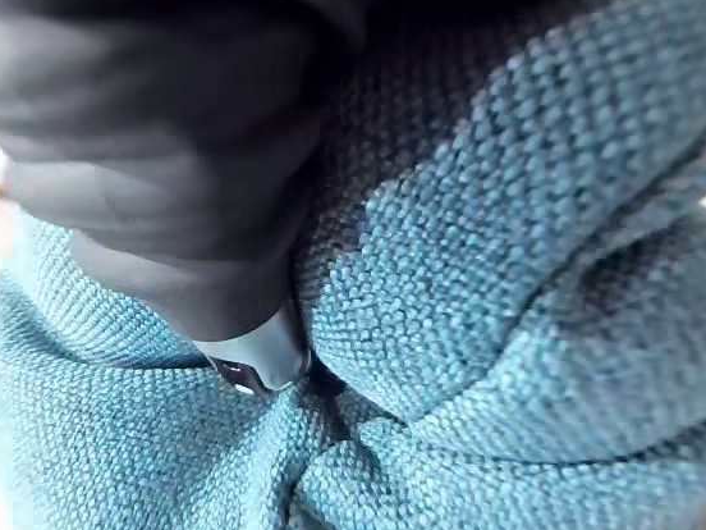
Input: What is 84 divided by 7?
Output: It's 12.
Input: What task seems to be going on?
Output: The gripper seems to be grasping or pressing into a piece of fabric.
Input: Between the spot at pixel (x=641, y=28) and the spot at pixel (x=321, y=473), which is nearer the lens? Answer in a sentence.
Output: Looking at the spot at pixel (x=321, y=473) and the spot at pixel (x=641, y=28), the camera sits closer to the spot at pixel (x=641, y=28).
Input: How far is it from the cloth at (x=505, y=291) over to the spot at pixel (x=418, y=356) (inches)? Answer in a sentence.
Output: The distance separating the cloth at (x=505, y=291) and the spot at pixel (x=418, y=356) is roughly 0.6 in.
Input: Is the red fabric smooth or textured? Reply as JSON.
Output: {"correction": "The fabric is blue-teal, not red", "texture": "textured, with a coarse woven look"}
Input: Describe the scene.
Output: A close-up view shows coarse woven blue-teal fabric bunched into thick folds. A dark grey, ridged gripper part with a pale metallic-looking tip reaches in from the upper left and presses into the folds. Bright light falls on parts of the fabric while the top is in shadow.
